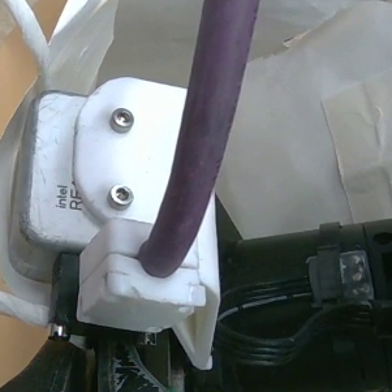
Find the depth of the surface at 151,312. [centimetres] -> 10.6 cm.
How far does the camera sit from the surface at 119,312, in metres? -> 0.106 m.
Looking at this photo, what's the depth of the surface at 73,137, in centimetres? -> 12.4 cm.
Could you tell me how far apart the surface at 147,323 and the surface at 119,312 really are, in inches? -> 0.3 in.
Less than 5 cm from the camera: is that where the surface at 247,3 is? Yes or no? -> No.
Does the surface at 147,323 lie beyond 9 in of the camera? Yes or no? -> No.
